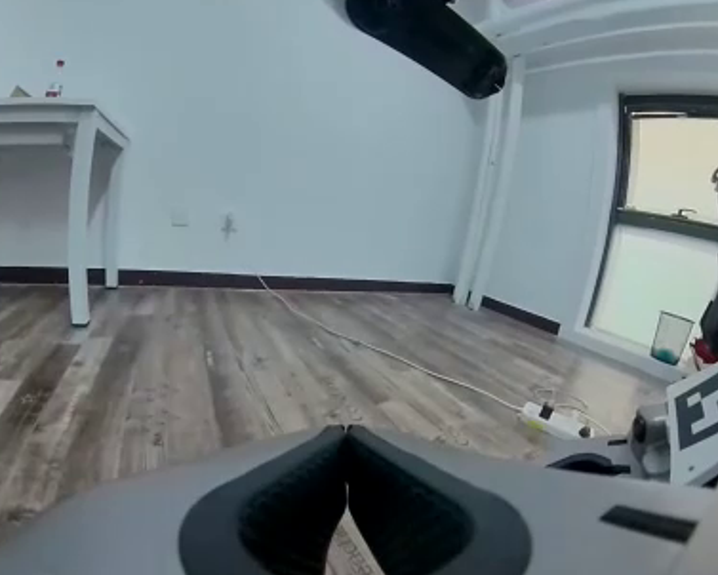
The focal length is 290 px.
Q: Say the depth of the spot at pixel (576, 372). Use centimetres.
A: Approx. 117.3 centimetres
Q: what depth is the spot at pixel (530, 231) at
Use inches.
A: Approx. 75.9 inches
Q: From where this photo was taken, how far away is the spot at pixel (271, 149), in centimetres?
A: Approx. 144.5 centimetres
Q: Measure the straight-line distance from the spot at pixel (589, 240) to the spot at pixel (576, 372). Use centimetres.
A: Approx. 94.9 centimetres
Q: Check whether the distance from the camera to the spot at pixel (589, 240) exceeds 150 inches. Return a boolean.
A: False
